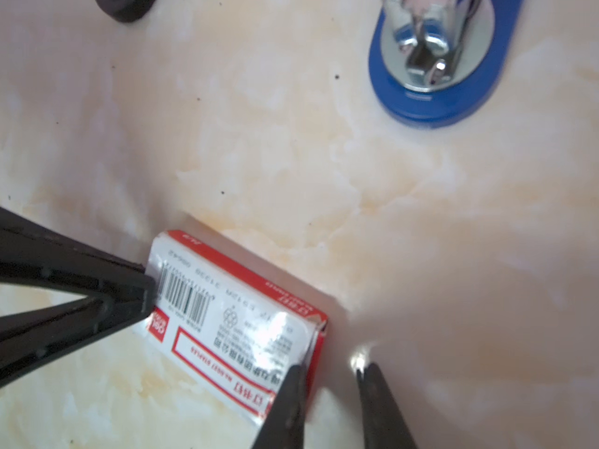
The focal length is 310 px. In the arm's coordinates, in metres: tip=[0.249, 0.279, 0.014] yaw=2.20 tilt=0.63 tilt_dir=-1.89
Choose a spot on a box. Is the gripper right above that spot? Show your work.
Box: at (228, 324)
Where the gripper would land: (340, 370)
Gap right in the picture ≈ -0.035 m
Gap up in the picture ≈ 0.013 m
Picture right, in the arm's axes = (cos(yaw), sin(yaw)) = (cos(2.20), sin(2.20)) = (-0.589, 0.808)
Picture up, in the arm's axes = (-sin(yaw), cos(yaw)) = (-0.808, -0.589)
Move = gap right × picture right + gap up × picture up = -0.035 × (-0.589, 0.808) + 0.013 × (-0.808, -0.589) = (0.010, -0.036) m
Target = tip + move = (0.249, 0.279) + (0.010, -0.036) = (0.259, 0.243) m
Distance to move = √(0.010² + (-0.036)²) = 0.037 m
Lined up (within 0.02 m)? 0.037 ≥ 0.02, so no
